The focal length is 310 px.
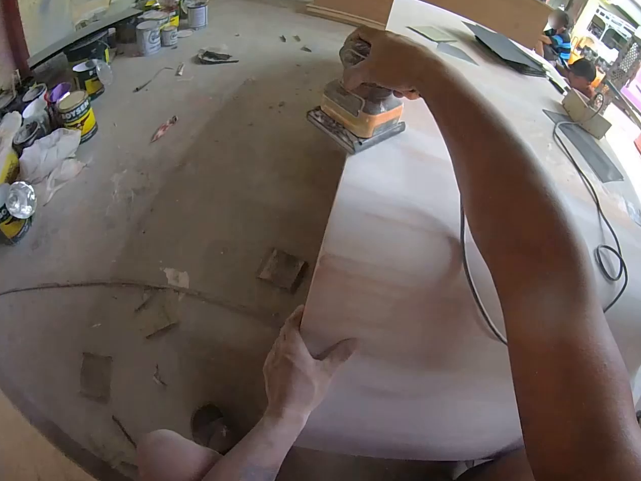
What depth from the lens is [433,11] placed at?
3.058 ft

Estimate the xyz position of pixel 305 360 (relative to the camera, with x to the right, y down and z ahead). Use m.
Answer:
(-0.021, 0.155, 0.383)

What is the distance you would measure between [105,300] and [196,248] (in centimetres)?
34.4

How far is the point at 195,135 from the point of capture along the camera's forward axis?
3.951 feet

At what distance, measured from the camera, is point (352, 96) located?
36.6 centimetres

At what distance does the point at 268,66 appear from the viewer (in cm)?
157.3

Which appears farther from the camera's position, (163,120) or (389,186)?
(163,120)

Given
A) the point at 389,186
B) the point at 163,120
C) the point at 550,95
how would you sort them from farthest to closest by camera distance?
the point at 163,120, the point at 550,95, the point at 389,186

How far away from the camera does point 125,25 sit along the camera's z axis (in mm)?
1526

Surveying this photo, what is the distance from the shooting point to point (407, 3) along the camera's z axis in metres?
0.970

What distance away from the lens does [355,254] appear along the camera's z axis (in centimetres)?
36.1

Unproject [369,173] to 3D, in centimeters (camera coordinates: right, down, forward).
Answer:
(6.1, -8.3, 37.8)

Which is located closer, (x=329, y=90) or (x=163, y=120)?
(x=329, y=90)

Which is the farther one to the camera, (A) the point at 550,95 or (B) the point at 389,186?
(A) the point at 550,95

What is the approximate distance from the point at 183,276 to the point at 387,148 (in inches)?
28.20

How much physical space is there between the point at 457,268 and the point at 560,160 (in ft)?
1.469

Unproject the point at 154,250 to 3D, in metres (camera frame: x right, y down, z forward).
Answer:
(-0.526, 0.035, 0.880)

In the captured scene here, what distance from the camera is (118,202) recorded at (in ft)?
3.113

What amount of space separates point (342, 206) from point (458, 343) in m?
0.245

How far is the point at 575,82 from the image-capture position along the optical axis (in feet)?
4.274

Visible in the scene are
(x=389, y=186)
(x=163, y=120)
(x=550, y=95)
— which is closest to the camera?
(x=389, y=186)

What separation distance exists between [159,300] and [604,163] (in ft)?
4.477

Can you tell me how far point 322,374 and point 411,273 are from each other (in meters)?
0.173
